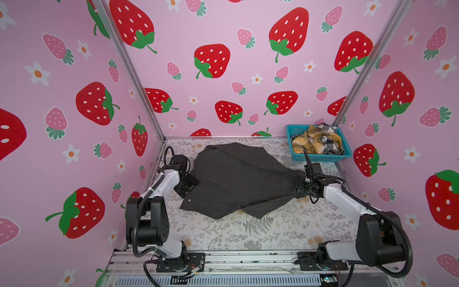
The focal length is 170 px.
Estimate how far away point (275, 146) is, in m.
1.19
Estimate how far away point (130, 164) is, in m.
0.87
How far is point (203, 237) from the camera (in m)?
0.82
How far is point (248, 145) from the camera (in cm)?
119.4
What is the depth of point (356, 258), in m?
0.52
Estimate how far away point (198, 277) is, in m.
0.72
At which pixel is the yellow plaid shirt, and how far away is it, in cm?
(310, 141), 108.1 cm
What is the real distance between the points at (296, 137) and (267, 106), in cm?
26.7
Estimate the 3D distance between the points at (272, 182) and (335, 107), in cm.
61.2
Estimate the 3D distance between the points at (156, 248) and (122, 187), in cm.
46.4
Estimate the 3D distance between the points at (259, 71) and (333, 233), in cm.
89.0
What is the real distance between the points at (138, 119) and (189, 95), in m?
0.32
